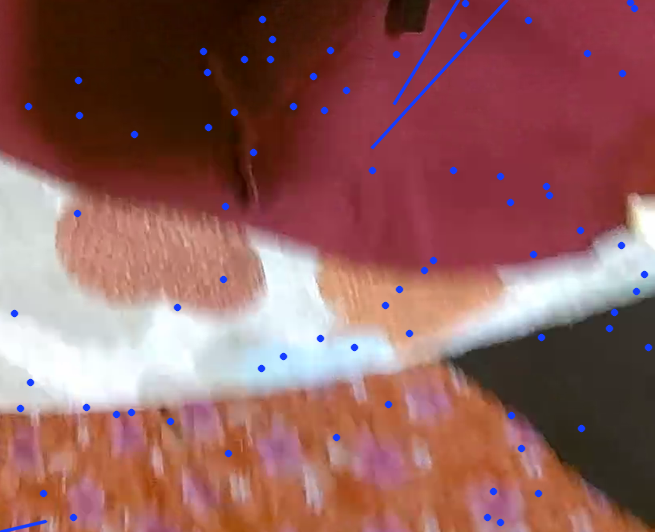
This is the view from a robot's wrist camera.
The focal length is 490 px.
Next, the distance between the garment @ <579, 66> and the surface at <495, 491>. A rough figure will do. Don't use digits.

twenty-four centimetres

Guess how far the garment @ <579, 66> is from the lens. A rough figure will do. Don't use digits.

fourteen centimetres

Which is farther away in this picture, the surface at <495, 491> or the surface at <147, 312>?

the surface at <495, 491>

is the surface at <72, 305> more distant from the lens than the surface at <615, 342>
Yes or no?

no

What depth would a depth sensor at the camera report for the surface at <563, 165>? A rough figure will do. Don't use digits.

seventeen centimetres

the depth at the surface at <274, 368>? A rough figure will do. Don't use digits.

twenty-eight centimetres

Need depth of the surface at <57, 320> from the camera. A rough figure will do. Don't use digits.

twenty-three centimetres

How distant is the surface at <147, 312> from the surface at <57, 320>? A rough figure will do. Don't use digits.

five centimetres

